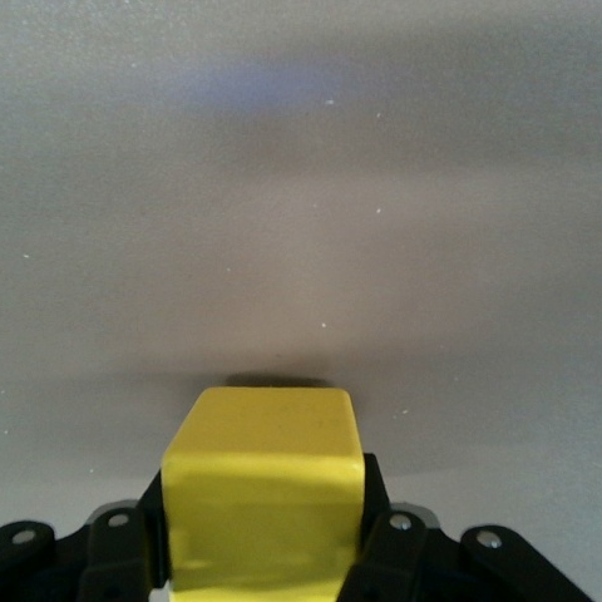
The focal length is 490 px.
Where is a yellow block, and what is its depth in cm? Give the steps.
Pixel: (264, 463)
Edge pixels: (163, 494), (363, 494)
Size in pixels = 363 - 163 = 200 px
Actual size ≈ 5.0 cm
Depth = focal length × actual size / size in pixels = 490 × 5.0 / 200 = 12.2 cm
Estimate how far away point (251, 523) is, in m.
0.122
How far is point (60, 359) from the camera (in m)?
0.170
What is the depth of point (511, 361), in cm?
16.7
